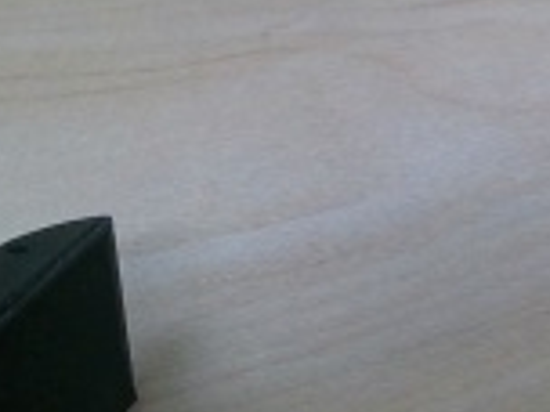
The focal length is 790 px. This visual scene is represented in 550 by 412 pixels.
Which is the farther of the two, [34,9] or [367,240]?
[34,9]

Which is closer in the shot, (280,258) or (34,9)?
(280,258)

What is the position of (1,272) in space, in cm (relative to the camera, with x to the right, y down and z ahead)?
(-2.5, 0.6, 7.9)

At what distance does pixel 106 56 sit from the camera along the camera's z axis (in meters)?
0.129

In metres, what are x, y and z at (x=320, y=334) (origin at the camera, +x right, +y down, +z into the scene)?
(0.006, 0.017, 0.105)

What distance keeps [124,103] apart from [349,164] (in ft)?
0.116

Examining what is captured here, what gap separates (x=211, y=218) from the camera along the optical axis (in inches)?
4.50

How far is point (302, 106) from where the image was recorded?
4.76 inches

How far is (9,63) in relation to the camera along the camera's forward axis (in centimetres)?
13.0

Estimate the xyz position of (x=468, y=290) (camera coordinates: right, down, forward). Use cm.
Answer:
(2.7, 1.2, 10.5)

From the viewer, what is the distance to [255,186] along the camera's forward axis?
0.116m

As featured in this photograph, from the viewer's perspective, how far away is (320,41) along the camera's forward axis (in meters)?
0.126

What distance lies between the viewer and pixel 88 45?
0.130m

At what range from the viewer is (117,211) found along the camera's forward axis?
0.381ft

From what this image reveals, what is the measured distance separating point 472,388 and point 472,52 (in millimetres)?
54

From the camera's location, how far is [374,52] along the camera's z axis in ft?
0.407

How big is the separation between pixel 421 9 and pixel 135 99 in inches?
1.87

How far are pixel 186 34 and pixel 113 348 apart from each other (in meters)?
0.059

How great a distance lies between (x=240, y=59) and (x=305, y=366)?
0.050m
